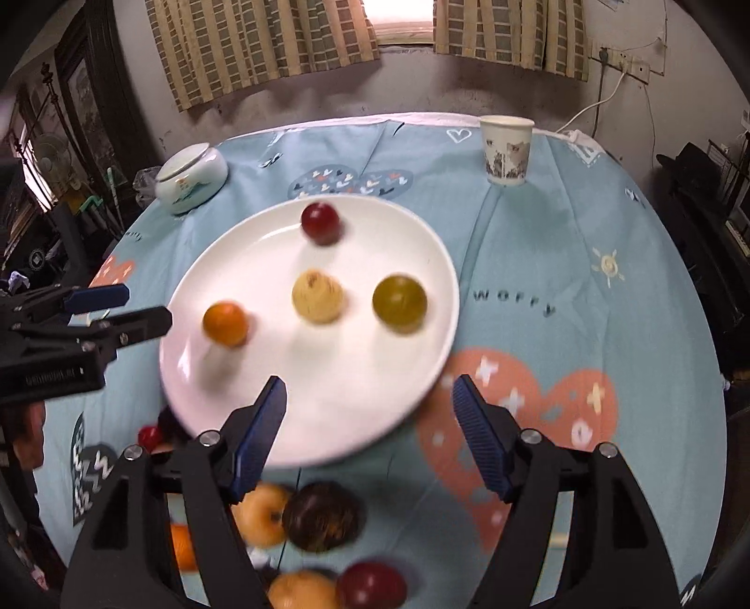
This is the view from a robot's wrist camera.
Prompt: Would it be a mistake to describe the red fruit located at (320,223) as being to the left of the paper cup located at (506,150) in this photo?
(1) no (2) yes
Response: 1

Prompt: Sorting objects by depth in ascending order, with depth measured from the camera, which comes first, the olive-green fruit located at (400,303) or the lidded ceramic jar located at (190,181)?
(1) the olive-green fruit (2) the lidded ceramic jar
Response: 1

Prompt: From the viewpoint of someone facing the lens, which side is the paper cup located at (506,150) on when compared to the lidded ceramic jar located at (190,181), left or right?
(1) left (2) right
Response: 1

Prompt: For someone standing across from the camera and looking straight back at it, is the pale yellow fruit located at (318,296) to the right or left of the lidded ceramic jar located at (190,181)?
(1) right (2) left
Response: 2

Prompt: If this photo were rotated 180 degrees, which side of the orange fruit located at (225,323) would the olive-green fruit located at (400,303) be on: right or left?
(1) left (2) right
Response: 1

